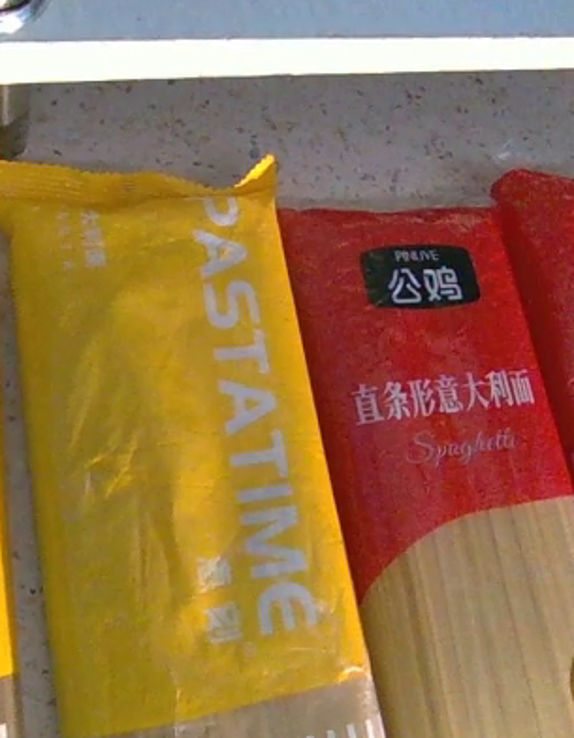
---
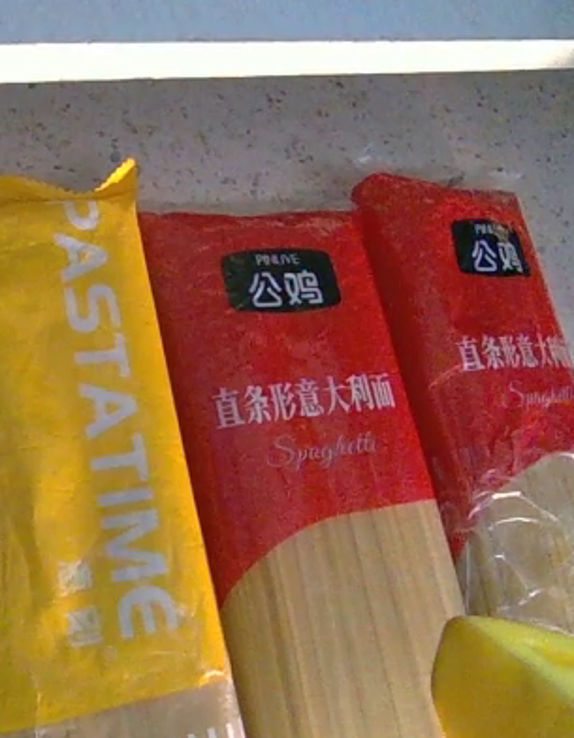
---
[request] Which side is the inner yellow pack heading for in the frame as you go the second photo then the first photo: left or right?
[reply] right
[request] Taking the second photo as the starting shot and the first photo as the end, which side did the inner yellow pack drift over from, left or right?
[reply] left
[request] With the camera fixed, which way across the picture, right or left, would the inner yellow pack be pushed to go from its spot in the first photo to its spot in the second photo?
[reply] left
